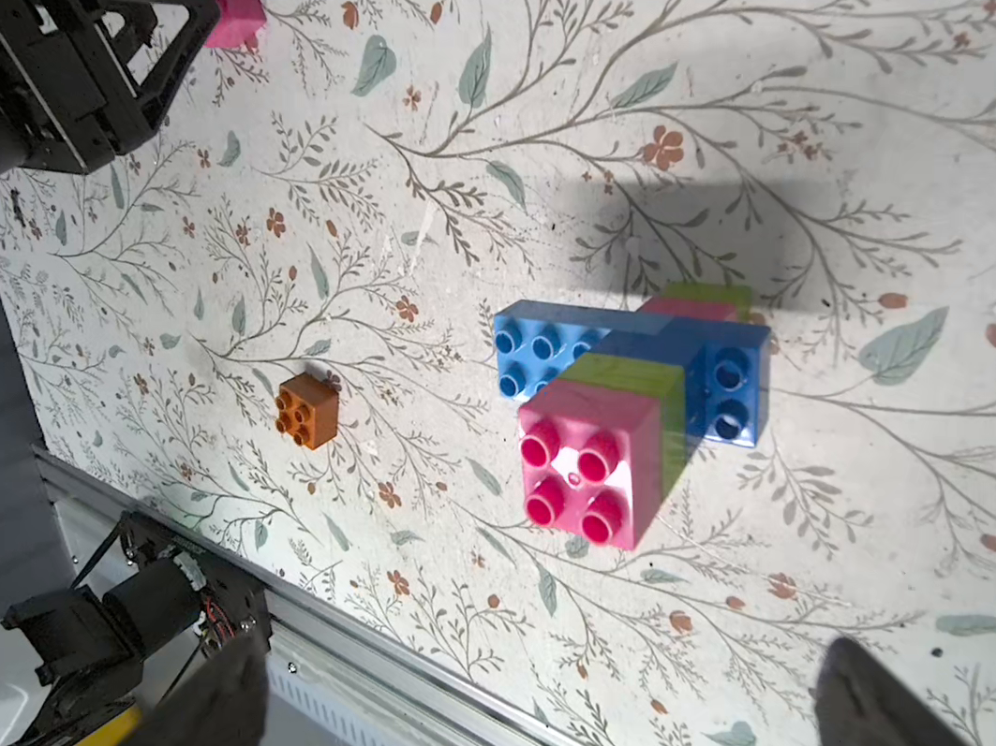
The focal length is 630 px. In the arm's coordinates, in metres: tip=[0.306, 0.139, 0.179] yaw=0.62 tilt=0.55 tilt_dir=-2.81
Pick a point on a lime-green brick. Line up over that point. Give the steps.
Lime-green brick: pixel (720, 291)
Spot straight below the gripper: (746, 385)
Offset right in the image ≈ -0.025 m
Offset up in the image ≈ 0.009 m
Image right, in the arm's axes = (cos(yaw), sin(yaw)) = (cos(0.62), sin(0.62)) = (0.814, 0.581)
Image up, in the arm's axes = (-sin(yaw), cos(yaw)) = (-0.581, 0.814)
Move = offset right * image right + offset up * image up = -0.025 * (0.814, 0.581) + 0.009 * (-0.581, 0.814) = (-0.026, -0.007) m
Target = tip + move = (0.306, 0.139) + (-0.026, -0.007) = (0.280, 0.132) m
Distance to move = sqrt((-0.026)^2 + (-0.007)^2) = 0.027 m
Lined up before the move (within 0.02 m)? 0.027 >= 0.02, so no
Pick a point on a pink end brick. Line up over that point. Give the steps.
Pink end brick: pixel (589, 447)
Spot straight below the gripper: (746, 385)
Offset right in the image ≈ -0.021 m
Offset up in the image ≈ 0.004 m
Image right, in the arm's axes = (cos(yaw), sin(yaw)) = (cos(0.62), sin(0.62)) = (0.814, 0.581)
Image up, in the arm's axes = (-sin(yaw), cos(yaw)) = (-0.581, 0.814)
Move = offset right * image right + offset up * image up = -0.021 * (0.814, 0.581) + 0.004 * (-0.581, 0.814) = (-0.019, -0.009) m
Target = tip + move = (0.306, 0.139) + (-0.019, -0.009) = (0.287, 0.130) m
Distance to move = sqrt((-0.019)^2 + (-0.009)^2) = 0.021 m
Lined up before the move (within 0.02 m)? 0.021 >= 0.02, so no
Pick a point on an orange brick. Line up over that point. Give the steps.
Orange brick: pixel (308, 397)
Spot straight below the gripper: (746, 385)
Offset right in the image ≈ -0.264 m
Offset up in the image ≈ -0.087 m
Image right, in the arm's axes = (cos(yaw), sin(yaw)) = (cos(0.62), sin(0.62)) = (0.814, 0.581)
Image up, in the arm's axes = (-sin(yaw), cos(yaw)) = (-0.581, 0.814)
Move = offset right * image right + offset up * image up = -0.264 * (0.814, 0.581) + (-0.087) * (-0.581, 0.814) = (-0.164, -0.224) m
Target = tip + move = (0.306, 0.139) + (-0.164, -0.224) = (0.142, -0.085) m
Distance to move = sqrt((-0.164)^2 + (-0.224)^2) = 0.278 m
Lined up before the move (within 0.02 m)? 0.278 >= 0.02, so no
